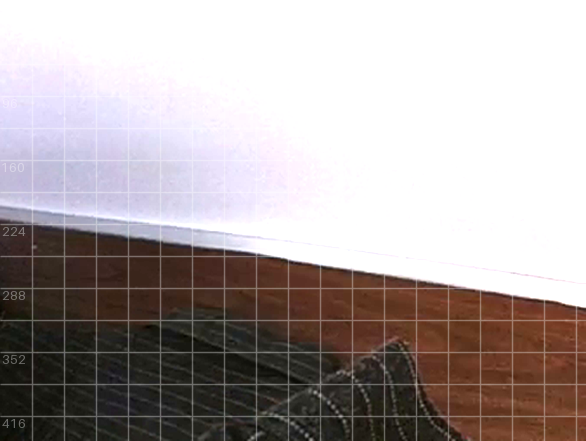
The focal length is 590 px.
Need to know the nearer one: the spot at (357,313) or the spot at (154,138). I'd say the spot at (357,313).
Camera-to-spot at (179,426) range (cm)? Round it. Depth: 39 cm.
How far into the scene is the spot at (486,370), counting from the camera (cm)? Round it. 37 cm from the camera.
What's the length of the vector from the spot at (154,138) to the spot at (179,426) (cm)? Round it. approx 26 cm
